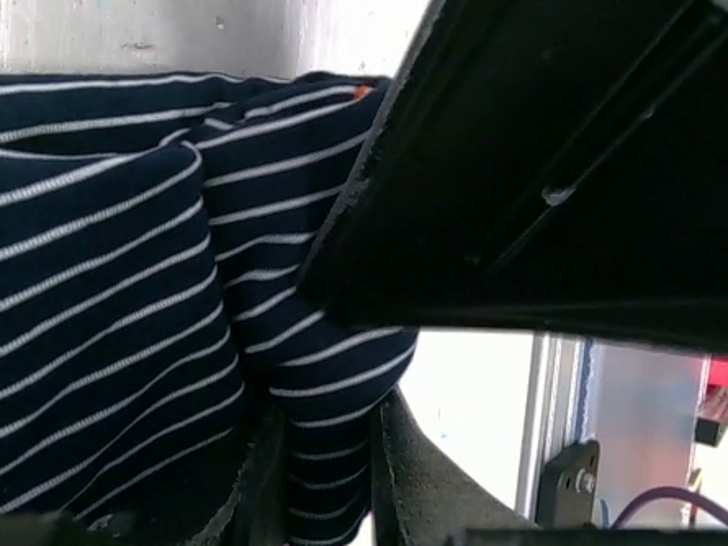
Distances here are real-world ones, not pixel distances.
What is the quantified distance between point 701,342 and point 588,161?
0.087ft

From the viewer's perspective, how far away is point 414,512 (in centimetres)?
7.6

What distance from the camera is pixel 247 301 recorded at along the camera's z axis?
12.0 centimetres

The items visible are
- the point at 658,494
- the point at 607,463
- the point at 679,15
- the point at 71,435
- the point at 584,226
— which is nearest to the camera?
the point at 679,15

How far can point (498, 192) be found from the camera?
0.085 meters

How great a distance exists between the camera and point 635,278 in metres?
0.084

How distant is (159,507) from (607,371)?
357mm

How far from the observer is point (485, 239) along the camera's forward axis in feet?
0.301

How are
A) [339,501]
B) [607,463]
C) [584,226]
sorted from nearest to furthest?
[584,226], [339,501], [607,463]

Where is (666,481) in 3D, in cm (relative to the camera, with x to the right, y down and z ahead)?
(30.2, 20.8, 62.4)

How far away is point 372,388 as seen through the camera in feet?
0.401

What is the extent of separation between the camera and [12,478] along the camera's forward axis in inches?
3.94

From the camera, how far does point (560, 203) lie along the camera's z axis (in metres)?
0.081

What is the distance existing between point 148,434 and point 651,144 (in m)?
0.095

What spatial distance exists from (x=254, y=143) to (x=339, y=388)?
47 mm

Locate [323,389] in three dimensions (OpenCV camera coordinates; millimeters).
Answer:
(-8, 22, 120)

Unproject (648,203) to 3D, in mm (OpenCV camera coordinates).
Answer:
(34, -8, 76)

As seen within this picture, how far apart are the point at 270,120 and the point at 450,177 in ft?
0.135

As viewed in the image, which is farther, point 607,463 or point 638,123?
point 607,463

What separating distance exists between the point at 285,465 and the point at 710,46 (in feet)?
0.333

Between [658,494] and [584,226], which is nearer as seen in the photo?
[584,226]

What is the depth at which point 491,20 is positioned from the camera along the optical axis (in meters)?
0.068

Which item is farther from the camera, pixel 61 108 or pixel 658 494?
pixel 658 494
